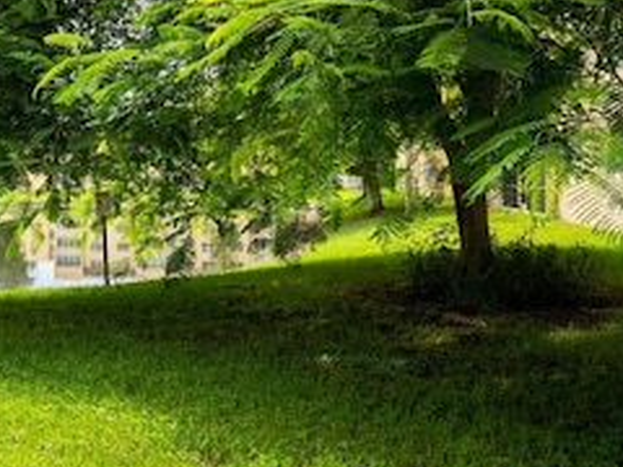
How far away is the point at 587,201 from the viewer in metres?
3.81

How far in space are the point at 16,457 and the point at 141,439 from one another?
0.64 meters

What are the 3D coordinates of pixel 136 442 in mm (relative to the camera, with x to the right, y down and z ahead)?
(-889, 1050, 4186)

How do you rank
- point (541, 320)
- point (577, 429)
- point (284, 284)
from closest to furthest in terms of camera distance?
point (577, 429) → point (541, 320) → point (284, 284)

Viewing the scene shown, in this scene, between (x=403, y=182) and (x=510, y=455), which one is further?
(x=403, y=182)

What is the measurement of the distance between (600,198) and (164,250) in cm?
645

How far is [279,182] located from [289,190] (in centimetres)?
23

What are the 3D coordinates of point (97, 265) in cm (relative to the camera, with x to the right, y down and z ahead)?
(-348, 53, 1323)

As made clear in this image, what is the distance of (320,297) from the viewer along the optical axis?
8763 mm

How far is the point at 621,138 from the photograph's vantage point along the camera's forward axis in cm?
333

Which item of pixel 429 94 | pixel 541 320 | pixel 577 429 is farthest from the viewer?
pixel 541 320

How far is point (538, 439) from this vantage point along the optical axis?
14.5 feet

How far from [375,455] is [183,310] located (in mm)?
4278

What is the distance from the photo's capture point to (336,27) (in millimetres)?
3477

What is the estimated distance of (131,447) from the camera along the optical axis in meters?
4.10

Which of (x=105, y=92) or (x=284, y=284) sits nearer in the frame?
(x=105, y=92)

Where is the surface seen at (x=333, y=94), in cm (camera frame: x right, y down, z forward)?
(8, -59, 360)

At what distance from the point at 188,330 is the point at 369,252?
618cm

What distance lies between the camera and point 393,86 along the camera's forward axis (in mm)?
3788

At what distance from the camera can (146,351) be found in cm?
627

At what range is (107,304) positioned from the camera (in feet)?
27.8

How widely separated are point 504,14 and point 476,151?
0.51 metres
